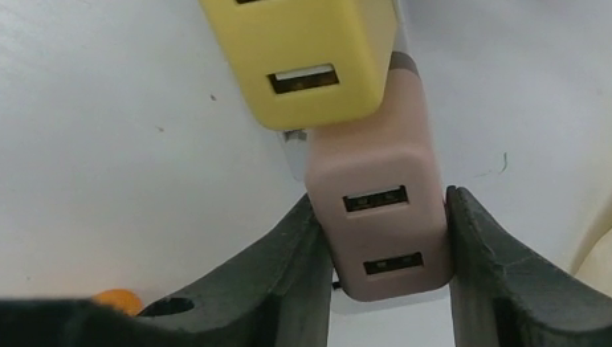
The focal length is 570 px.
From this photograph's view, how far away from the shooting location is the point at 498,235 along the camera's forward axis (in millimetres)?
104

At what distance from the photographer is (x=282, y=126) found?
0.354 feet

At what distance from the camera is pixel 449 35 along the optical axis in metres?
0.23

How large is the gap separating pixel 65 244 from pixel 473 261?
0.522ft

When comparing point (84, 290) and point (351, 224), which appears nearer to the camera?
point (351, 224)

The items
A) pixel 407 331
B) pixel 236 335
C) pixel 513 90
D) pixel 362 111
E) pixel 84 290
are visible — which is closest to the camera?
pixel 236 335

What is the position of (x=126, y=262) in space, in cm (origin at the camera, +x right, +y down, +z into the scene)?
(-6.3, 3.2, 22.1)

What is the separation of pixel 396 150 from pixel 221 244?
0.444ft

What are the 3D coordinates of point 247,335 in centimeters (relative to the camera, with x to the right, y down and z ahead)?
(-0.6, 1.8, 6.8)

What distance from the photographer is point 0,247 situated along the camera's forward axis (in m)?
0.21

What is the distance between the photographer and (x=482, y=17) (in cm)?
22.7

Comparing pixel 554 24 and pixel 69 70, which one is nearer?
pixel 69 70

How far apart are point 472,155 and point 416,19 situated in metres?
0.07

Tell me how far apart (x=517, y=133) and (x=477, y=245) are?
17.2 centimetres

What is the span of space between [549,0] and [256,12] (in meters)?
0.19

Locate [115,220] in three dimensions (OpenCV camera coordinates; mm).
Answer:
(-65, 16, 214)

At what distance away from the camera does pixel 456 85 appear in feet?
0.77

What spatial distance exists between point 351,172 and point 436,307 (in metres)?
0.19

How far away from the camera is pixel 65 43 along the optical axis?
188 mm

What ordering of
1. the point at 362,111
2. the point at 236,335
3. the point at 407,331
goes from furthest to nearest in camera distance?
the point at 407,331 → the point at 362,111 → the point at 236,335

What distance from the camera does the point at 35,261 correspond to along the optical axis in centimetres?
21.2

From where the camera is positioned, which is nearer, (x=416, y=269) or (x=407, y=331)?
(x=416, y=269)

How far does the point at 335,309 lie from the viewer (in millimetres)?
258
